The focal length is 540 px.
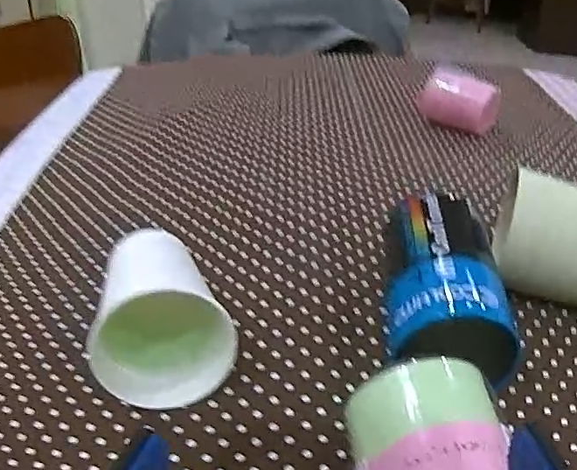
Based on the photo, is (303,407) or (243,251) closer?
(303,407)

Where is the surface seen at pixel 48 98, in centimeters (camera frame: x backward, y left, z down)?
(-70.3, 34.4, -20.1)

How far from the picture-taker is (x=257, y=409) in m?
0.263

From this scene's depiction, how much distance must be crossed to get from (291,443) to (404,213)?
14.6cm

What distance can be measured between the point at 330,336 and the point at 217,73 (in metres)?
0.512

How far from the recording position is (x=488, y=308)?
0.233 metres

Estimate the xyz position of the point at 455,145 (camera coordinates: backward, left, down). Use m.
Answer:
(-0.515, -0.165, -0.091)

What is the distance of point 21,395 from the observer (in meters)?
0.273

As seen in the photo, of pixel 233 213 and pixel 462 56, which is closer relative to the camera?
pixel 233 213

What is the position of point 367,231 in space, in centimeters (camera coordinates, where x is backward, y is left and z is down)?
(-39.3, -5.8, -0.3)

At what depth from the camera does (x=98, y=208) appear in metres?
0.433

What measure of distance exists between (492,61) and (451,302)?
3449 mm

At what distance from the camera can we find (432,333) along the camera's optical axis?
238mm

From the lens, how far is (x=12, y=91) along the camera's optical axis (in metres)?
0.763

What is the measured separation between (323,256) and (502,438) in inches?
8.04

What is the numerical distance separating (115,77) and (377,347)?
61.4 centimetres

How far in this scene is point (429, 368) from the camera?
20.2 cm

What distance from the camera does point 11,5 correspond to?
1.971 m

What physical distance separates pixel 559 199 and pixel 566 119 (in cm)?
35.8

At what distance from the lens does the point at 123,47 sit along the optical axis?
2.253 m

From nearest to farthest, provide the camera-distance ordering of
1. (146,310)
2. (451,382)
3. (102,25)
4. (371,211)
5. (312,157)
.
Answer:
1. (451,382)
2. (146,310)
3. (371,211)
4. (312,157)
5. (102,25)

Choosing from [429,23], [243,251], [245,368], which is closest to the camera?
[245,368]

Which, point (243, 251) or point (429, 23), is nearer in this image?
point (243, 251)
